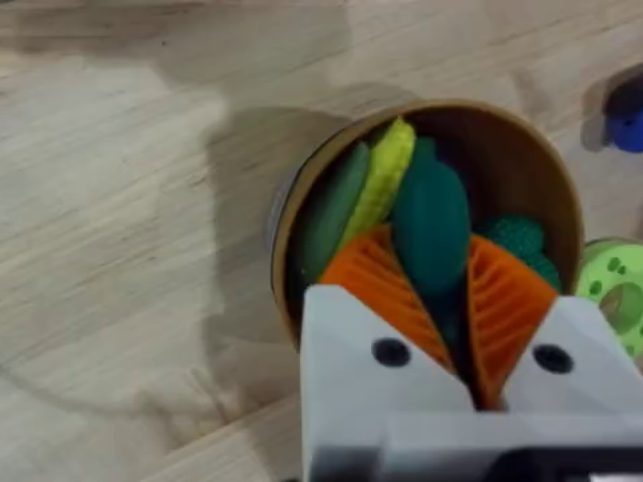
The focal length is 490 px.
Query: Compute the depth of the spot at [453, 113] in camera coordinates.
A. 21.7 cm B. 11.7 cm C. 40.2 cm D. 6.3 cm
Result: A
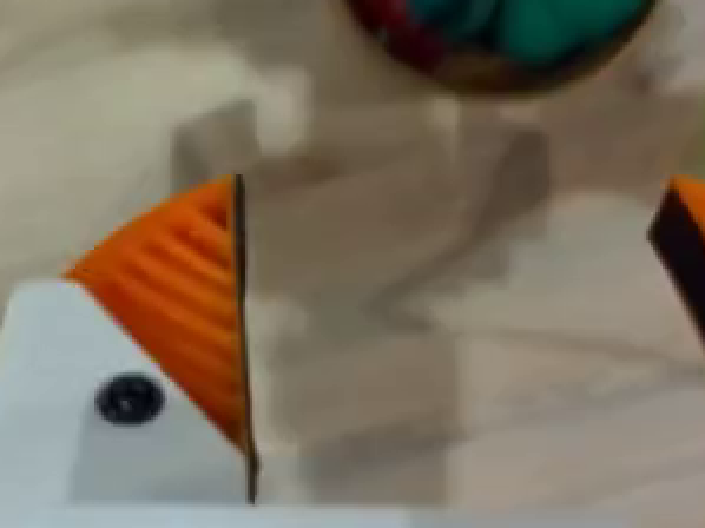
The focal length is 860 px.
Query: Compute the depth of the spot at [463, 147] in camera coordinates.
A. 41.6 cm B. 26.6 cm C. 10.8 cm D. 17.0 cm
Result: A
